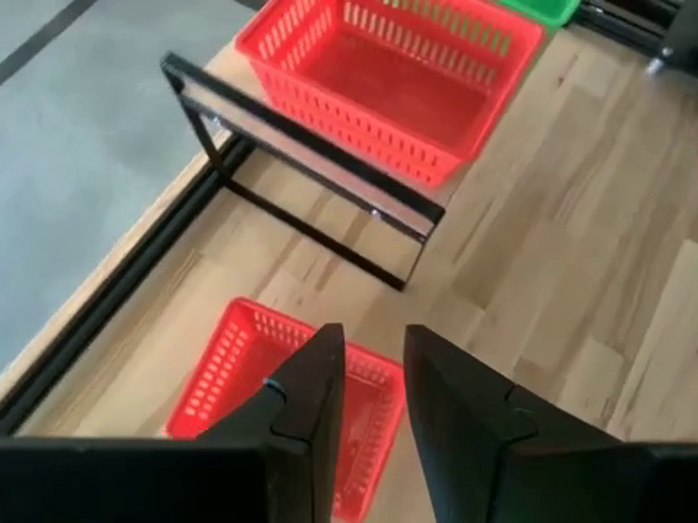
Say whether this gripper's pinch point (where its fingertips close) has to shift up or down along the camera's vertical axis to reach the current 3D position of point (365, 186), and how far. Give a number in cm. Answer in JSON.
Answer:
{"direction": "up", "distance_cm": 6.7}

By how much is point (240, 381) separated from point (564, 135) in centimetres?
41.7

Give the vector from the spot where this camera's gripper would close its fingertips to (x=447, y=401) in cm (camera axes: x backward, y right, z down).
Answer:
(3.3, 0.8, 0.3)

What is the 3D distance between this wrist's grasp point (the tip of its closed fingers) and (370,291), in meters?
0.32

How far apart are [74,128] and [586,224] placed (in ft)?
5.18

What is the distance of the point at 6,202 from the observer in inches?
55.27

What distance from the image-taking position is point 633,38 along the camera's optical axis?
1.821 ft

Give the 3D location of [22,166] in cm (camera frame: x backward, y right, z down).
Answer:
(-144.9, -102.7, -30.0)

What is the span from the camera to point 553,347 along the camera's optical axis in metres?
0.41

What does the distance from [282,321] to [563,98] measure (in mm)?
407

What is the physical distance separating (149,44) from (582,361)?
1740 mm

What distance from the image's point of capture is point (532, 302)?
43.5cm

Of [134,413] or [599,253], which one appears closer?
[134,413]

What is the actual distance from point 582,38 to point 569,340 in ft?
1.23

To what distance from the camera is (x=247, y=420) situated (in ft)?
0.21

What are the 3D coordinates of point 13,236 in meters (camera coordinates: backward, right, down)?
(-1.366, -0.996, -0.076)

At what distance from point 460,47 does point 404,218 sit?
13.2cm

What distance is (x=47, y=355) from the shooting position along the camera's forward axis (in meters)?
0.38

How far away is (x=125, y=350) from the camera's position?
15.68 inches

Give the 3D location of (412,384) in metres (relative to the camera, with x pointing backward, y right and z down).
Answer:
(-0.095, 0.013, 0.025)

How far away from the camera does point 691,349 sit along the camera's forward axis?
426 millimetres

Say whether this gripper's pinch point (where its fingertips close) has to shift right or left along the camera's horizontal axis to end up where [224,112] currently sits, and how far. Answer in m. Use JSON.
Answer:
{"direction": "left", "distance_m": 0.090}

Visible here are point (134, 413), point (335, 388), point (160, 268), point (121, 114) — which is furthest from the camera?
point (121, 114)

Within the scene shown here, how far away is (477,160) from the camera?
0.49 metres

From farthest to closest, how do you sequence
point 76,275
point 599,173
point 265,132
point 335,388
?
point 76,275 > point 599,173 > point 265,132 > point 335,388

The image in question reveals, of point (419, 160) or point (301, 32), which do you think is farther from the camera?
point (301, 32)
